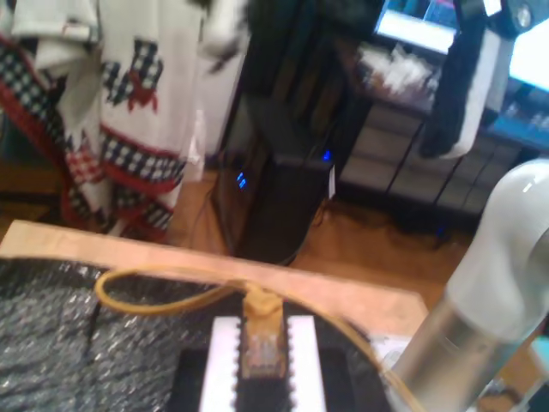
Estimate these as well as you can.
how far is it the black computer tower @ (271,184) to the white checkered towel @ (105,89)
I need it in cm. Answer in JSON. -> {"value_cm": 81.3}
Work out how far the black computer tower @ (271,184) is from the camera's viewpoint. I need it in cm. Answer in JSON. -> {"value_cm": 177.6}
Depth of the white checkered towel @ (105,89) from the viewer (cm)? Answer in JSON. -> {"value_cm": 104.6}
